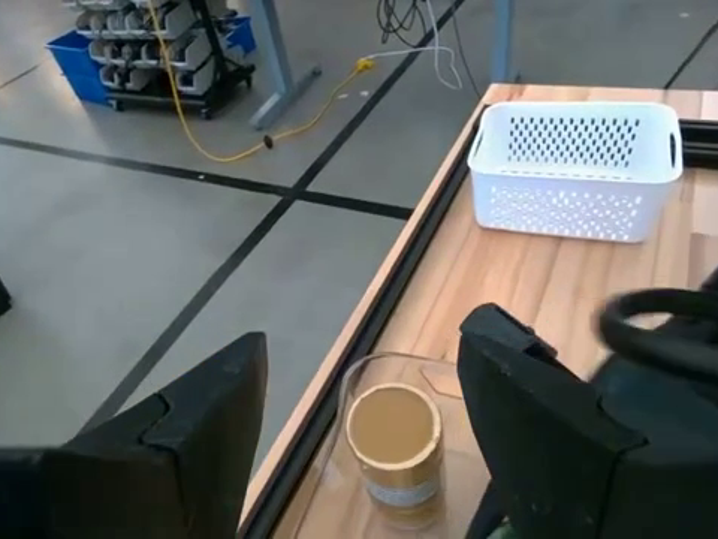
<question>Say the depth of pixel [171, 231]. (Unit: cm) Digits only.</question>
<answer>208.0</answer>
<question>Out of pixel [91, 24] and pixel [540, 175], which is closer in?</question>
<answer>pixel [540, 175]</answer>
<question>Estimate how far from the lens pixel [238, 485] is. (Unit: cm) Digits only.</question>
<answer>8.4</answer>
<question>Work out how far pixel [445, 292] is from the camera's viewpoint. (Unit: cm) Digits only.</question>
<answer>51.6</answer>
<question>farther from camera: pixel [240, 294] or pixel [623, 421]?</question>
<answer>pixel [240, 294]</answer>
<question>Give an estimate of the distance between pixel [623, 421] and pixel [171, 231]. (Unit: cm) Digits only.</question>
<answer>219.8</answer>
